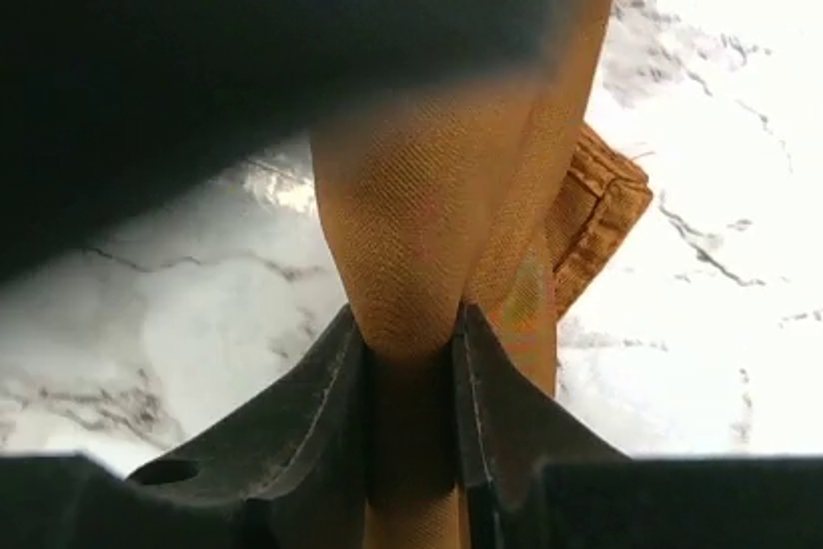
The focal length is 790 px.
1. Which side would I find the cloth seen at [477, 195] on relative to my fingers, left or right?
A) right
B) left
A
